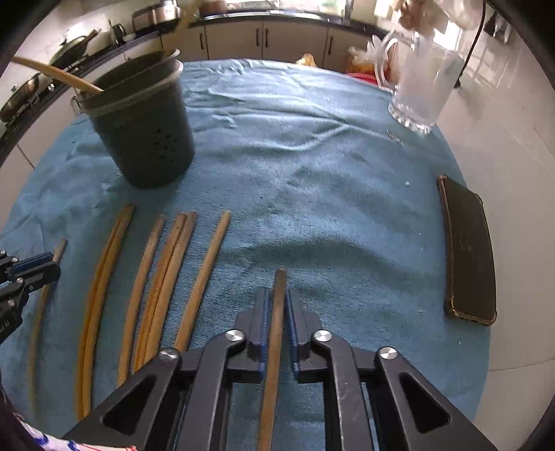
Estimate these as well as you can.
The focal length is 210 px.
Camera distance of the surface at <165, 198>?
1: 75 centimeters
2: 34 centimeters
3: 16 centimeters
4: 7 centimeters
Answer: 3: 16 centimeters
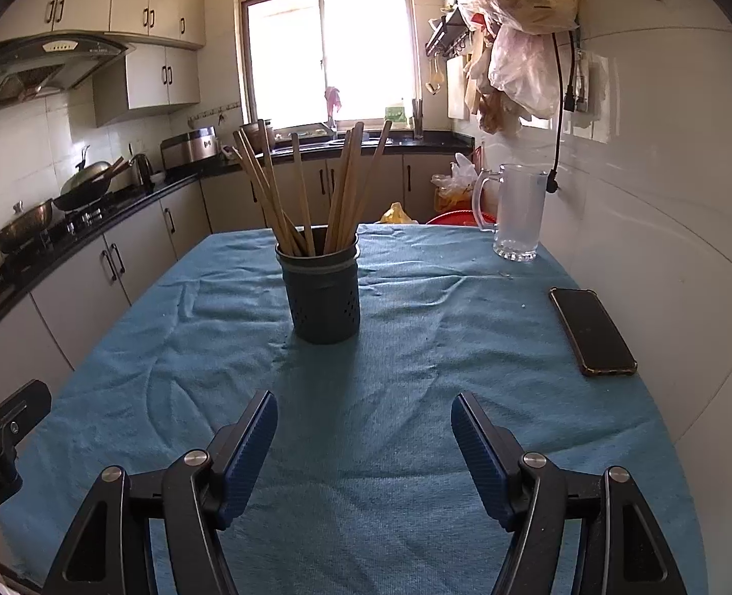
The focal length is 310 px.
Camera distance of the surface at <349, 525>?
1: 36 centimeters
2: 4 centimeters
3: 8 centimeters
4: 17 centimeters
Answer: 4: 17 centimeters
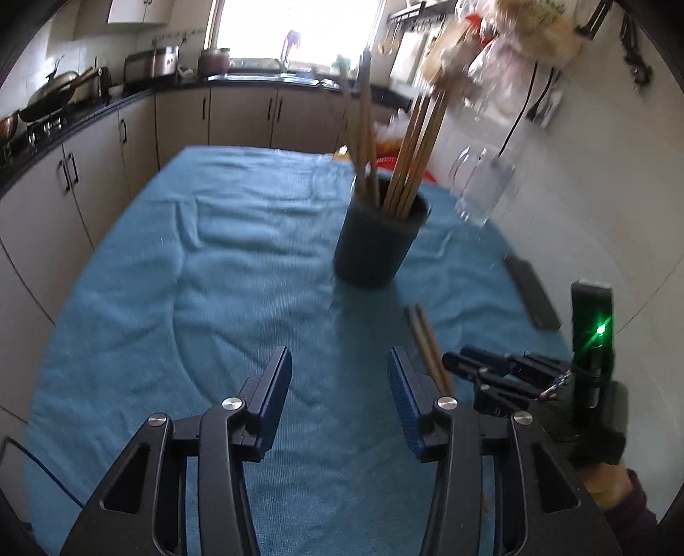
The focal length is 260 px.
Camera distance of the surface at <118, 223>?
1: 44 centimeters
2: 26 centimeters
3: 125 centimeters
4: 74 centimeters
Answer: 2: 26 centimeters
